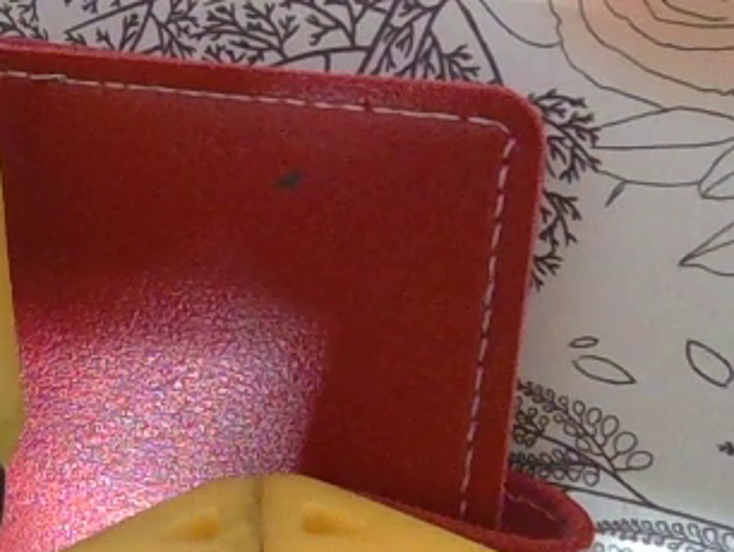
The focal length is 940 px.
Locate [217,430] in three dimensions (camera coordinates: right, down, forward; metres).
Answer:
(-0.017, 0.017, 0.105)

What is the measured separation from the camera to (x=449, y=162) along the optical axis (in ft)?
0.299

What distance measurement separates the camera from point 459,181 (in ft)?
0.300

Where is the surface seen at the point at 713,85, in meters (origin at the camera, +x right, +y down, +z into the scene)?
(0.034, -0.019, 0.095)

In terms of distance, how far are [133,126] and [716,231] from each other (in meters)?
0.060

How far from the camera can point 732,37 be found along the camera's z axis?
9.3 centimetres

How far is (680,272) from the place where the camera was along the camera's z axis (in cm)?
10.0

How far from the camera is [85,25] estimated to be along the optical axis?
0.376ft

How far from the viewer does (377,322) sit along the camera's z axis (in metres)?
0.096

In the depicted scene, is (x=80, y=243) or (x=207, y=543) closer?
(x=207, y=543)

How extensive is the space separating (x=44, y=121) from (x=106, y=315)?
2.3 cm

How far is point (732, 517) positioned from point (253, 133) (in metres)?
0.064

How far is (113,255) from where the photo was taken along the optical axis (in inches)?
4.01

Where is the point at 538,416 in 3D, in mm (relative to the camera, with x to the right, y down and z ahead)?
(19, 15, 109)

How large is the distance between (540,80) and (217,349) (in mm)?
45

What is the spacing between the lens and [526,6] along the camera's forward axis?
98 mm

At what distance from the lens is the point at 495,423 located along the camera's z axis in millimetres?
98

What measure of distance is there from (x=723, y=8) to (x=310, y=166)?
0.140ft

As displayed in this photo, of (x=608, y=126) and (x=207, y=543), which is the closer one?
(x=207, y=543)
